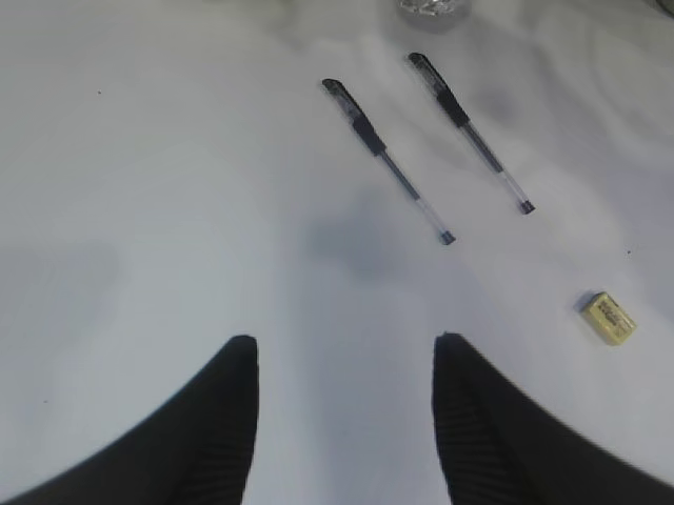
depth offset the spot at 152,338 relative to the spot at 221,421 ... 23.2 cm
estimated depth of the spot at 579,461 ... 7.0 cm
the spot at 245,256 depth ... 34.4 cm
camera-nearest of the spot at 457,466 and the spot at 238,195 ... the spot at 457,466
camera depth of the spot at 23,183 ... 33.1 cm
